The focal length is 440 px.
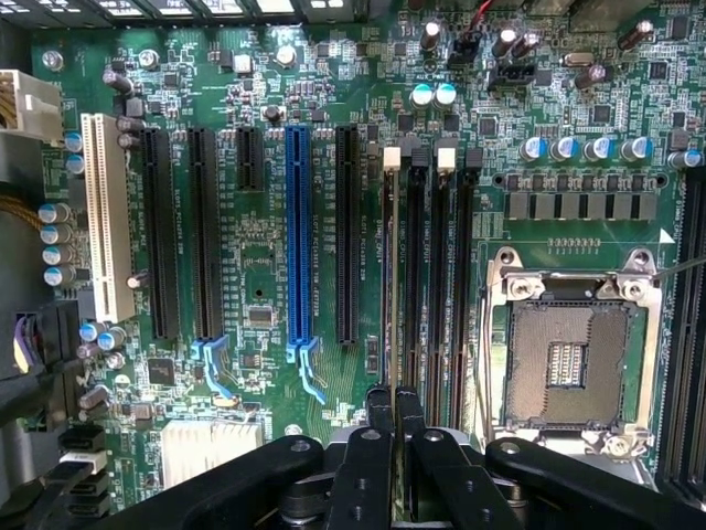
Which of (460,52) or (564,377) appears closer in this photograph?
(460,52)

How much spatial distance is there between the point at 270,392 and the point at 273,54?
14.7cm

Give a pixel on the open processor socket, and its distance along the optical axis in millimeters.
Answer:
(568, 358), 189 millimeters

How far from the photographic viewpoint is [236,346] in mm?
197

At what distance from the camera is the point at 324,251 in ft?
0.62

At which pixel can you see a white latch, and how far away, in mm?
[391, 157], 164 mm

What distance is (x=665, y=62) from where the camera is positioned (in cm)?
17.1

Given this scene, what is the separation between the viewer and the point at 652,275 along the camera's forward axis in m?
0.18

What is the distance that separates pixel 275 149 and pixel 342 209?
1.52 inches

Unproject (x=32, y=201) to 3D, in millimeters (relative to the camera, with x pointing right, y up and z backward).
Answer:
(-140, 30, -187)

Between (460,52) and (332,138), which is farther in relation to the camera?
(332,138)

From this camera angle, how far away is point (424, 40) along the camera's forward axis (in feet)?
0.56

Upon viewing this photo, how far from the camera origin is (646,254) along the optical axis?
0.18m

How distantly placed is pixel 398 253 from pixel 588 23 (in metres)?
0.12

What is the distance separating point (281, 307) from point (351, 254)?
0.04 meters

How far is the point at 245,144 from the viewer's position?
0.580 feet

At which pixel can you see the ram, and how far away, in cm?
[386, 277], 18.8 cm

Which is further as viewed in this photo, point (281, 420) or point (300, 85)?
point (281, 420)

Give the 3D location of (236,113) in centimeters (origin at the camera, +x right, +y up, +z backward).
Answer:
(-4.9, 6.6, -18.3)

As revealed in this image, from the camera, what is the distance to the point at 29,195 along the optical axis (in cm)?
18.6
